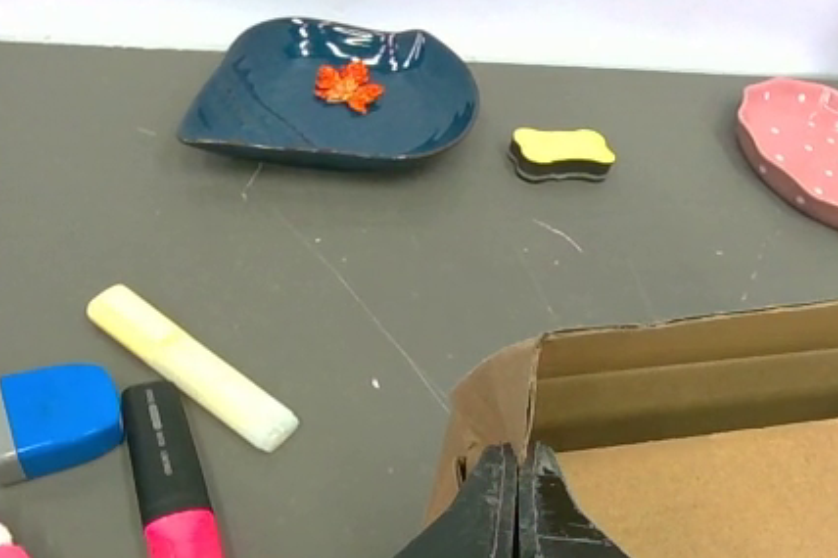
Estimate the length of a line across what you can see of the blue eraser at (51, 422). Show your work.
Real size ≈ 4.5 cm
Edge pixels: (38, 369), (62, 468)
Apparent size = √((62 - 38)² + (468 - 369)²) = 102 px
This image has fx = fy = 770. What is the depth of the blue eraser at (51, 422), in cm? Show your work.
Depth = focal length × real size / apparent size = 770 × 4.5 / 102 = 34.0 cm
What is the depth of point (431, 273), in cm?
45.8
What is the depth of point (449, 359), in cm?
42.1
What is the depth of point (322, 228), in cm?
45.6
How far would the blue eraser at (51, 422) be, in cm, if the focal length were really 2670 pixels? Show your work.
Depth = focal length × real size / apparent size = 2670 × 4.5 / 102 = 117.8 cm
